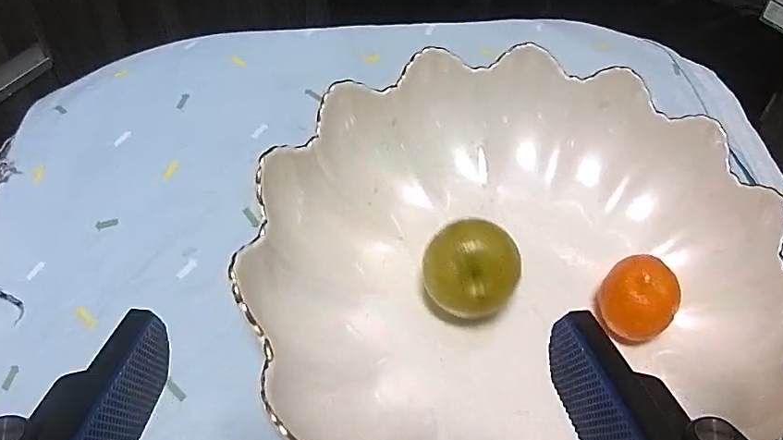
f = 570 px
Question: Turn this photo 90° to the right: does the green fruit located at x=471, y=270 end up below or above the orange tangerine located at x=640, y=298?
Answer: above

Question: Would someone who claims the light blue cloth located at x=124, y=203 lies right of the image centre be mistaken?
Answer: yes

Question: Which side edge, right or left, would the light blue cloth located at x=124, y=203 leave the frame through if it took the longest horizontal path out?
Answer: right

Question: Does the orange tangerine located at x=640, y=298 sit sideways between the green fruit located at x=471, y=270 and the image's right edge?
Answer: yes

